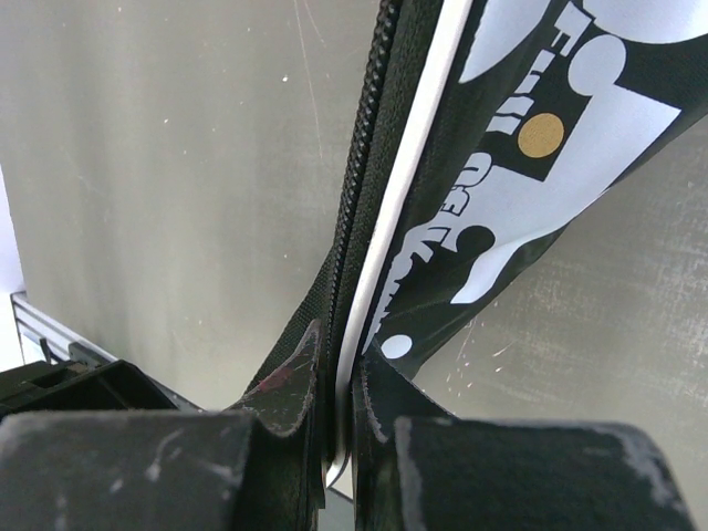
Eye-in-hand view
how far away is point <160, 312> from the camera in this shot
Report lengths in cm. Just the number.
45.4
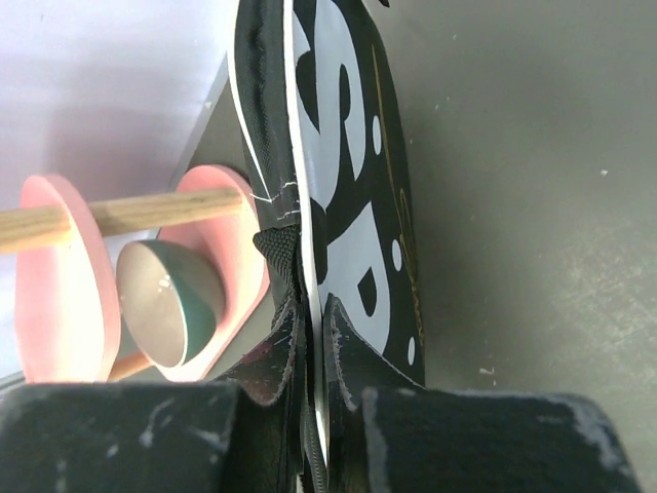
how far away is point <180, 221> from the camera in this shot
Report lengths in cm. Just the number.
37.8
